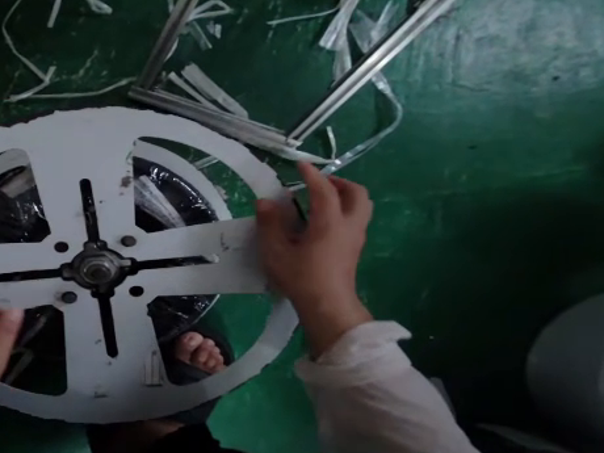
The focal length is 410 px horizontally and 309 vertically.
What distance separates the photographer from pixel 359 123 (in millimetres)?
649

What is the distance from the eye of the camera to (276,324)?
1.334 feet

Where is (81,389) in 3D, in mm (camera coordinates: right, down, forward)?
(-178, 198, 329)

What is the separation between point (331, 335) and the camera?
34.1 cm

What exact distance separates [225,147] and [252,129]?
0.201 metres

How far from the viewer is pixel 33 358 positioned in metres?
0.439

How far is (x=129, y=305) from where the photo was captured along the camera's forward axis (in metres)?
0.345

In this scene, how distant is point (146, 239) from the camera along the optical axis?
0.349m

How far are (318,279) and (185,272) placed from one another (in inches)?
4.13

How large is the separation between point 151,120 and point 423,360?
58.3 centimetres

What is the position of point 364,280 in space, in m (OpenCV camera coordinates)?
(0.075, 0.097, 0.665)

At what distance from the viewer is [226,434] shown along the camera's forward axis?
570 mm

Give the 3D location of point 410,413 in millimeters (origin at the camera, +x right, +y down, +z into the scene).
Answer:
(61, 155, 320)

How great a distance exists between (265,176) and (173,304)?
0.203 m

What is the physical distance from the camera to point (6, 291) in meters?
0.295

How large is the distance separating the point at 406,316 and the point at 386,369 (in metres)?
0.380

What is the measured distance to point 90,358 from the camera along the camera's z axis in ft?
1.091
